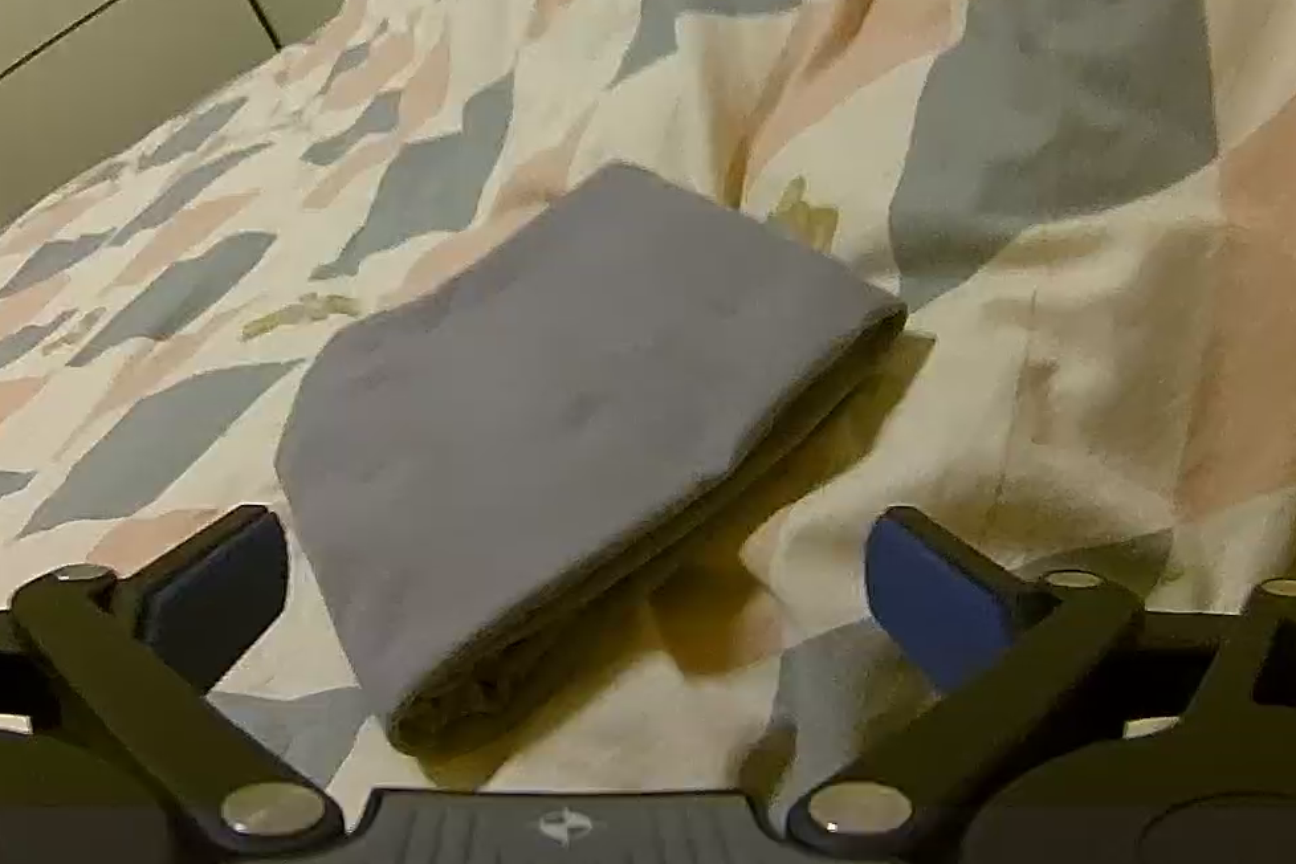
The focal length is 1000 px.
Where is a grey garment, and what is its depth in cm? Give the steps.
Pixel: (493, 452)
Opposite edges: (334, 622), (739, 216)
Span in the image = sqrt((739 - 334)^2 + (622 - 216)^2) = 573 px
True span: about 20.7 cm
Distance = focal length * true span / span in the image = 1000 * 20.7 / 573 = 36.1 cm
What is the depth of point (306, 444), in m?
0.407
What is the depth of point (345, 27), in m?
1.279
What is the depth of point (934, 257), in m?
0.336
